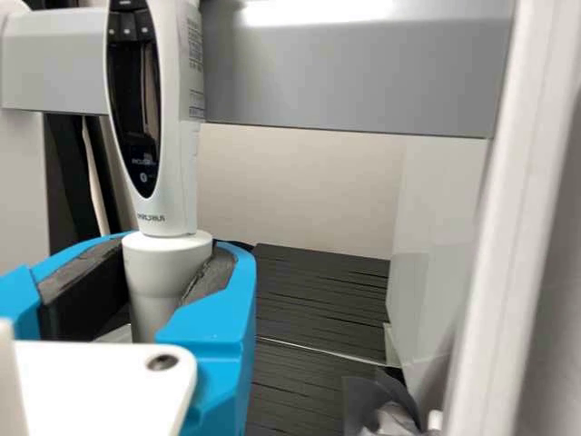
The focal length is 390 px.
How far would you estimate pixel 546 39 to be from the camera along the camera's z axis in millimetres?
122

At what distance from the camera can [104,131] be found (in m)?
1.068

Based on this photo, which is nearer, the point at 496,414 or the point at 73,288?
the point at 73,288

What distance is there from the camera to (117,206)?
112.3 centimetres

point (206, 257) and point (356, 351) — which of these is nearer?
point (206, 257)

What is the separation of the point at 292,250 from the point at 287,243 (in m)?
0.190

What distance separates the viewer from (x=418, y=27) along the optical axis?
0.461ft

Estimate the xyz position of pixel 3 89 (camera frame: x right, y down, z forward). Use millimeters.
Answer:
(-158, -71, 221)

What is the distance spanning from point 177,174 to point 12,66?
6.69 inches

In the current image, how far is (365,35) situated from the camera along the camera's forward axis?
0.147 m

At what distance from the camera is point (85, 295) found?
101 mm

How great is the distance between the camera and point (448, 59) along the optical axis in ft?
0.454

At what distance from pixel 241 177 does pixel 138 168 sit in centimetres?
83.7

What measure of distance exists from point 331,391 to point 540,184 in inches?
14.61

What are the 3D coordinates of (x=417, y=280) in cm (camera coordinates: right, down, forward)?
(11.8, 5.7, 36.8)

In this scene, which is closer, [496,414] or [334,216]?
[496,414]

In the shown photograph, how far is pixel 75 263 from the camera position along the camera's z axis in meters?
0.107

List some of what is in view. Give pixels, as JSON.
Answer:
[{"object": "pipette", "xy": [149, 119]}]
